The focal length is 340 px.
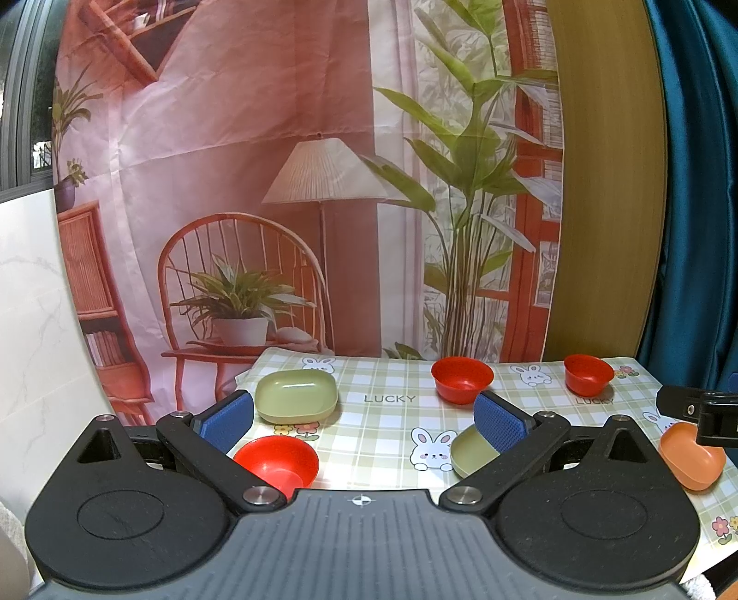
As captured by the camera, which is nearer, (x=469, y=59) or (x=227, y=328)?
(x=469, y=59)

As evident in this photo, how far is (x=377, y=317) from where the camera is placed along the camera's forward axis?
0.710 m

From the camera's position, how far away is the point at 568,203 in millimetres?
548

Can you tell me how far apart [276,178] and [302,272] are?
0.622ft

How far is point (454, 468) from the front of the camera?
416mm

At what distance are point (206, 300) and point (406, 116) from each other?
554mm

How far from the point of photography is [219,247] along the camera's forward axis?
64.5cm

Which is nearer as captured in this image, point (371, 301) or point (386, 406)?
point (386, 406)

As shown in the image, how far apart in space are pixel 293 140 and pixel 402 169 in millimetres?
203

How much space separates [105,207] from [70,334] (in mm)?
473

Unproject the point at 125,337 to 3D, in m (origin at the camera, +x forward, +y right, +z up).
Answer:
(0.737, -0.607, -0.072)

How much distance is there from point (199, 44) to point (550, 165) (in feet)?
2.369

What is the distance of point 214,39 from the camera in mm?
470

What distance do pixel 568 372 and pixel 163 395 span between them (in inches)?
37.69

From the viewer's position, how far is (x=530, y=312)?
0.645 meters

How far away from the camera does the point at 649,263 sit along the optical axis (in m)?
0.551

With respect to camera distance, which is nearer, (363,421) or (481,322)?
(363,421)

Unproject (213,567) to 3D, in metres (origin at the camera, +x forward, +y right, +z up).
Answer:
(0.038, -0.023, -0.040)

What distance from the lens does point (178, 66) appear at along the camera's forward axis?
489mm

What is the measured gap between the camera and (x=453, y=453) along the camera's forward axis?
0.425 metres

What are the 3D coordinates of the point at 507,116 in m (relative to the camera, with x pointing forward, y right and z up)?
(0.502, 0.263, 0.346)
